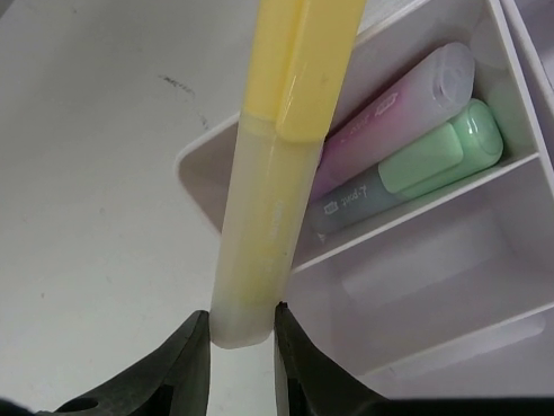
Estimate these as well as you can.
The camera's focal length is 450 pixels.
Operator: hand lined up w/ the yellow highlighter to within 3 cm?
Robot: No.
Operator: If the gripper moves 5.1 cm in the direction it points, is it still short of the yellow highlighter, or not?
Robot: No.
